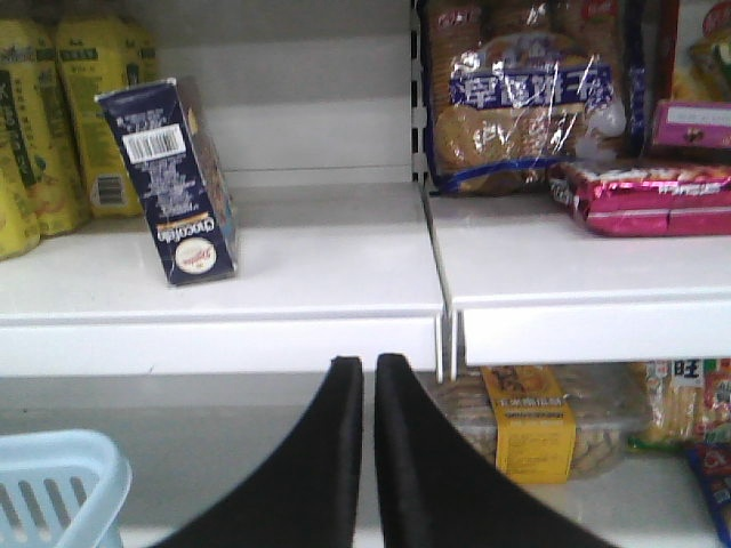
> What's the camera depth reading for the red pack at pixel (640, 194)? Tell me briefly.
Around 14.1 in.
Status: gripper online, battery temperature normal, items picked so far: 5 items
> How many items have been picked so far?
5 items
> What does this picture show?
A black gripper points toward white store-style shelves holding various packaged foods, with part of a light blue basket at the lower left.
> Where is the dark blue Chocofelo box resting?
On the upper white shelf
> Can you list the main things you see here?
White shelves, packaged snacks, yellow packs, a dark blue box, a light blue basket, black gripper fingers
